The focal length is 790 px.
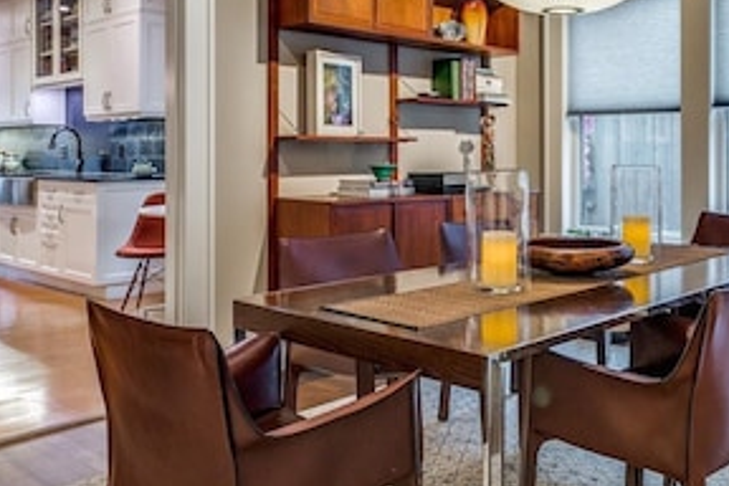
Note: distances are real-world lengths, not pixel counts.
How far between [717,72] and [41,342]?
4.23 meters

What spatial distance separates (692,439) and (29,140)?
7876 mm

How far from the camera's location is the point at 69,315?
5918mm

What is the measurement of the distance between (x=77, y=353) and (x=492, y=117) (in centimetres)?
280

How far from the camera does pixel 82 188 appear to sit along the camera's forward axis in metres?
6.54

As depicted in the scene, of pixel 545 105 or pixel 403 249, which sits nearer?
pixel 403 249

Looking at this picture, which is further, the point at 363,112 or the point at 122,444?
the point at 363,112

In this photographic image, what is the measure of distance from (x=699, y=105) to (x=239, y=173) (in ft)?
8.34

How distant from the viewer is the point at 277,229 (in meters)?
4.08

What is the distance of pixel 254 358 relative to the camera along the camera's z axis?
2.10m

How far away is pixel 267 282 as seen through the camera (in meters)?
4.10

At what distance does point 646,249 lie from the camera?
107 inches

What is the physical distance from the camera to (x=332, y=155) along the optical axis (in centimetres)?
435

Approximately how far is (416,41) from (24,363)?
269 centimetres

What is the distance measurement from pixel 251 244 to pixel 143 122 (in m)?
3.47

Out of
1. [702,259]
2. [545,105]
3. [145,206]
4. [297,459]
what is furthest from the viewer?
[145,206]

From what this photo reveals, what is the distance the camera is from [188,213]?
3742 millimetres

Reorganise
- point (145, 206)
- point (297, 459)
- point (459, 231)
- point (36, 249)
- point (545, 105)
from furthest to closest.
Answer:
point (36, 249) → point (145, 206) → point (545, 105) → point (459, 231) → point (297, 459)

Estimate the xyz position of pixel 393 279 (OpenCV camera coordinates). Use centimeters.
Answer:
(10, 11, 245)

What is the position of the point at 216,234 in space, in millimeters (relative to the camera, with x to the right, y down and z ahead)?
(-662, -57, 3860)

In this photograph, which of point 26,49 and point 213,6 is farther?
point 26,49

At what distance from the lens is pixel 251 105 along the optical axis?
3938 millimetres

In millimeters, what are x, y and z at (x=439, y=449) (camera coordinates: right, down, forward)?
(298, 767, 3077)
